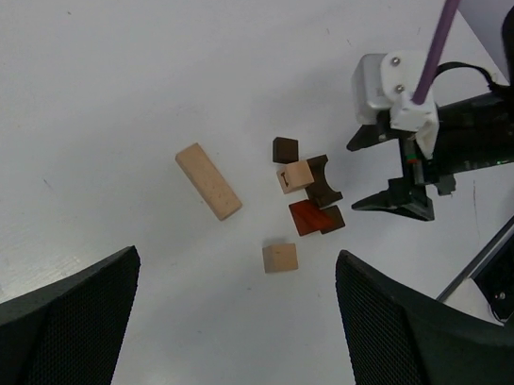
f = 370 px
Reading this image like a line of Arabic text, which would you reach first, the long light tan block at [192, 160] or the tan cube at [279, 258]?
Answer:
the tan cube
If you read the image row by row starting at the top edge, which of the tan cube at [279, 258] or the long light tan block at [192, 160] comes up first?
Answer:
the long light tan block
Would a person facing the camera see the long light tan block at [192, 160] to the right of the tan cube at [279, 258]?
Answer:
yes
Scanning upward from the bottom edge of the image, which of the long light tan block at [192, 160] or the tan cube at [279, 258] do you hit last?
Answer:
the long light tan block
